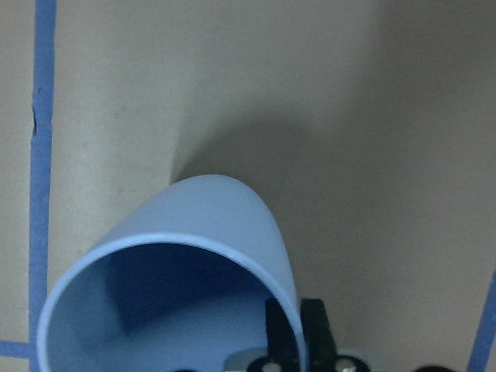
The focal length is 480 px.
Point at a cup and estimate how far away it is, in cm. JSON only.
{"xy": [143, 319], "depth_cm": 20.4}
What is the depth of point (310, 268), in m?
0.263
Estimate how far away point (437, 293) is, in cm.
26.4
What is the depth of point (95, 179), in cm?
25.4
